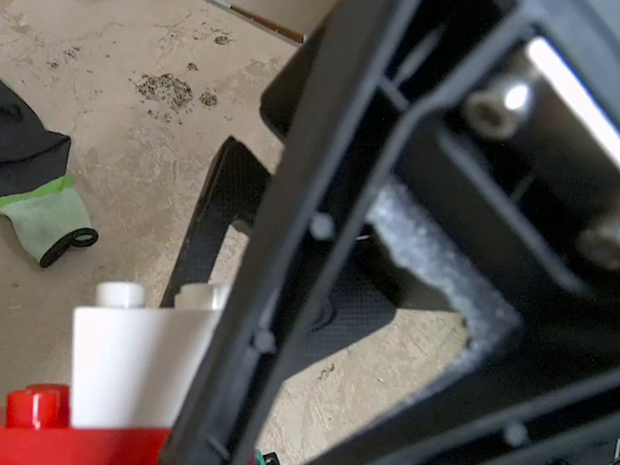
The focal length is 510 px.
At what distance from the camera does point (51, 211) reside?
36.6cm

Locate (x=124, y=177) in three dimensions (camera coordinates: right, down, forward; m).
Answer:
(-0.163, -0.047, 0.436)

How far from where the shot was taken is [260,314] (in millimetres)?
64

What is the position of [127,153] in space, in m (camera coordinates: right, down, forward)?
(-0.165, -0.068, 0.453)

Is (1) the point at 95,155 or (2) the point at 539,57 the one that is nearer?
(2) the point at 539,57

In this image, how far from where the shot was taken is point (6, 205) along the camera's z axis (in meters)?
0.350

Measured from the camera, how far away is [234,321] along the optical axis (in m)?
0.065

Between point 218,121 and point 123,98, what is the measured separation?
0.096m

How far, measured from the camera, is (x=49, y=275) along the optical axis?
355 mm

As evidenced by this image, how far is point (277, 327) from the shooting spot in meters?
0.067

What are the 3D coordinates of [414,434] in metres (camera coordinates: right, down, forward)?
(0.013, 0.026, 0.072)

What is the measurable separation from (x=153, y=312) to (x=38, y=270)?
0.326 meters

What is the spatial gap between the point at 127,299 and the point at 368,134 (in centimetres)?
4.5

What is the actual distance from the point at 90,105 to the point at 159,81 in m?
0.079

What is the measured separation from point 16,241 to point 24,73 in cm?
19.6

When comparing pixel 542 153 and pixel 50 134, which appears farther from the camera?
pixel 50 134

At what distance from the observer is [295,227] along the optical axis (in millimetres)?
64

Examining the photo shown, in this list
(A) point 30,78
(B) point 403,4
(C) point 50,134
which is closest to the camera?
(B) point 403,4

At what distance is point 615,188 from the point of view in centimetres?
7.1

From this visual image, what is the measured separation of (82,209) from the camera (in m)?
0.388

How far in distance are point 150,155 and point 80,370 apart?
0.410m

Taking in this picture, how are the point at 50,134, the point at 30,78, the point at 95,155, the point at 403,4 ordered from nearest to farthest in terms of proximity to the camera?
the point at 403,4 → the point at 50,134 → the point at 95,155 → the point at 30,78
